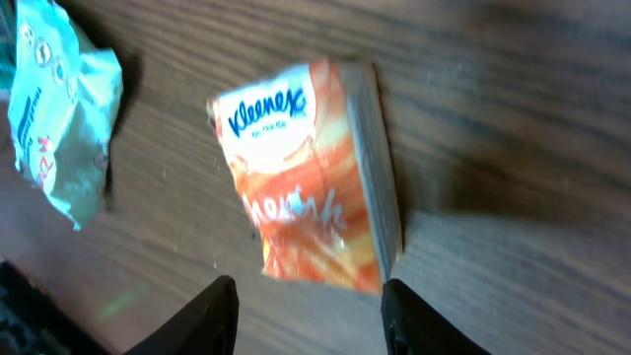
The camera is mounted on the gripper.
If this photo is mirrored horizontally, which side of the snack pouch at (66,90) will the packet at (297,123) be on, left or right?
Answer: left
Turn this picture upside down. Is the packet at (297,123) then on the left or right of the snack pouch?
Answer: left
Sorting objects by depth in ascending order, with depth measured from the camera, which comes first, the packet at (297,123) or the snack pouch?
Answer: the packet
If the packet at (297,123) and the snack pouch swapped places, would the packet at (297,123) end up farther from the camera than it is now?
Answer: yes
